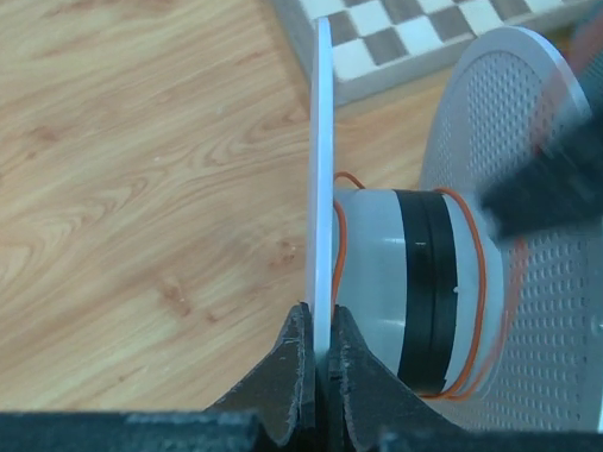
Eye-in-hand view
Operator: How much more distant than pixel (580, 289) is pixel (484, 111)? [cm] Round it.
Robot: 6
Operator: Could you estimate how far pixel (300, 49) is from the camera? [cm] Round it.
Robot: 43
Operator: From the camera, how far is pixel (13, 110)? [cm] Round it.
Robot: 44
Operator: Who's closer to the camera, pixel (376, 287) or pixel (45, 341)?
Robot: pixel (376, 287)
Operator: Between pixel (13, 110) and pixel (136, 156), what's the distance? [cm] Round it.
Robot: 11
